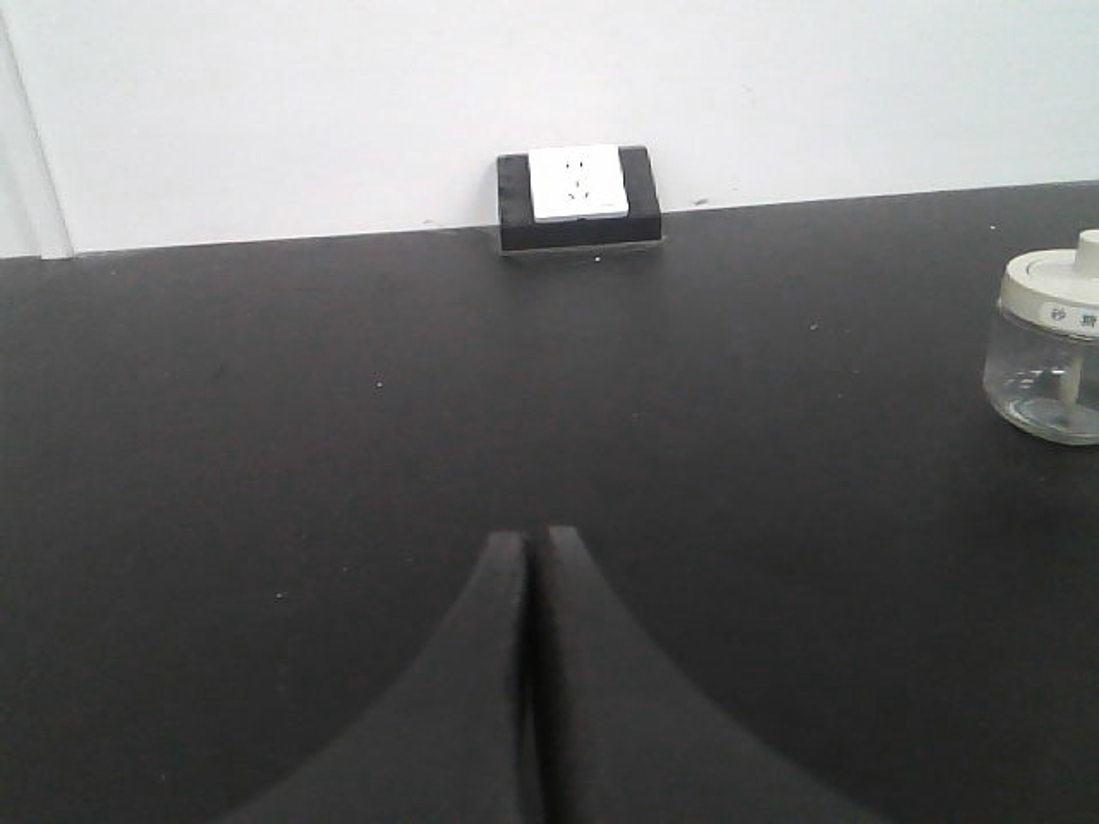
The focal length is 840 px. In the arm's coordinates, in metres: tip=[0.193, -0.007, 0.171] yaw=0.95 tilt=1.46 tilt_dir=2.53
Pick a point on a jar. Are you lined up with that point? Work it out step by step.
Jar: at (1043, 344)
Spot straight below the gripper: below the image
Gap right in the image ≈ 0.240 m
Gap up in the image ≈ 0.265 m
Image right, in the arm's axes = (cos(yaw), sin(yaw)) = (cos(0.95), sin(0.95)) = (0.582, 0.813)
Image up, in the arm's axes = (-sin(yaw), cos(yaw)) = (-0.813, 0.582)
Move = gap right · image right + gap up · image up = 0.240 · (0.582, 0.813) + 0.265 · (-0.813, 0.582) = (-0.076, 0.349) m
Goal = tip + move = (0.193, -0.007) + (-0.076, 0.349) = (0.117, 0.342) m
Length of the move = √((-0.076)² + 0.349²) = 0.357 m
Lined up (within 0.02 m)? 0.357 ≥ 0.02, so no
